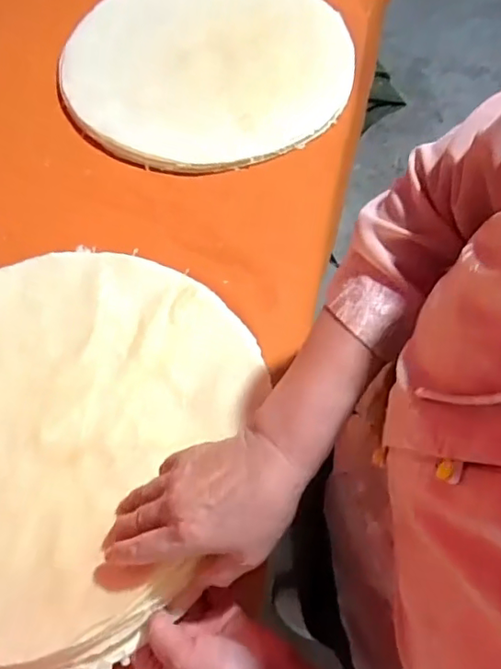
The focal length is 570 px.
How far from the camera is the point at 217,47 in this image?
76.4 centimetres

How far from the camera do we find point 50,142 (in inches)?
28.59

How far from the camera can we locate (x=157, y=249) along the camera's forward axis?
2.021 ft

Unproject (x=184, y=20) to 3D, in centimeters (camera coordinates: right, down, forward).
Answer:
(-8.8, -41.4, 76.5)

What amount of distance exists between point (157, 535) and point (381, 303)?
21.9cm

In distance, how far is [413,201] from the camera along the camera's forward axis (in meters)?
0.379

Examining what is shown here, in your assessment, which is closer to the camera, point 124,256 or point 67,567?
point 67,567

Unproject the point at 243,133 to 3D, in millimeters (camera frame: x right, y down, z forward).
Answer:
(-9, -241, 692)

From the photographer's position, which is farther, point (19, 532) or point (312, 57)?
point (312, 57)

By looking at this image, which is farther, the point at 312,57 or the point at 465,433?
the point at 312,57

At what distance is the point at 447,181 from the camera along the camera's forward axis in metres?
0.359

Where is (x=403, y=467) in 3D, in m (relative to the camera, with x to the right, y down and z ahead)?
(0.077, 0.067, 0.286)

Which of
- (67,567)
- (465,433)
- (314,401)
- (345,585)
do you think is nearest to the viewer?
(465,433)

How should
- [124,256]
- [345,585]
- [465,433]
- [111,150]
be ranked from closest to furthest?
[465,433]
[345,585]
[124,256]
[111,150]

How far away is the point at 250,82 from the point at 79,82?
0.700ft

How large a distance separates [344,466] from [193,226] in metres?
0.329

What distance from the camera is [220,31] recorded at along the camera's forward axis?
2.522ft

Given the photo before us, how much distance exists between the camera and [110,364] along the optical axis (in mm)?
544

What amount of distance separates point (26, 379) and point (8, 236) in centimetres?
19.5

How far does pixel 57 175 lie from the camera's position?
2.251 feet

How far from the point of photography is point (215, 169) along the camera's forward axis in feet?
2.224

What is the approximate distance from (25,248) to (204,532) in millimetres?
400

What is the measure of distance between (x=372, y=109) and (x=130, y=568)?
1783 millimetres
